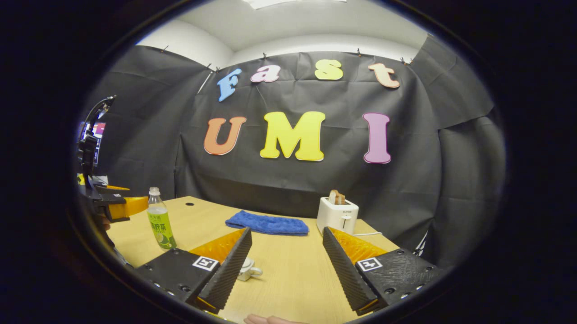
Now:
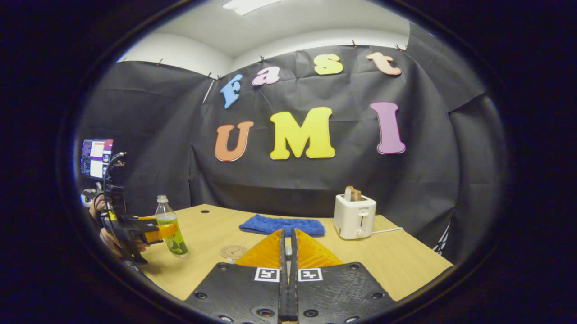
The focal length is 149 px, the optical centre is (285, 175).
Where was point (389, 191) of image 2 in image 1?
[371, 197]
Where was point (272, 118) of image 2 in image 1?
[266, 116]
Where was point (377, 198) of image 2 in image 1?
[359, 204]
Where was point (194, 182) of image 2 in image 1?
[180, 173]
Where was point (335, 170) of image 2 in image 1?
[321, 173]
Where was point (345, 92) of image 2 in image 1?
[341, 99]
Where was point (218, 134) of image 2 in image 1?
[209, 126]
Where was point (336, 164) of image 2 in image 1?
[323, 167]
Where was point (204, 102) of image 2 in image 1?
[199, 92]
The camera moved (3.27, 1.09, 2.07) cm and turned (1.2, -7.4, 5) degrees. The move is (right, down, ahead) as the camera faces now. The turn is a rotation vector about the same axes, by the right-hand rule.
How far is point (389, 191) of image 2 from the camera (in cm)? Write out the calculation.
Match in image 1: (371, 197)
Lens distortion: too large to triangulate
Depth by eye ≈ 54.8 cm
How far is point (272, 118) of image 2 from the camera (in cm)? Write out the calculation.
Match in image 1: (266, 116)
Lens distortion: too large to triangulate
Depth by eye ≈ 78.8 cm
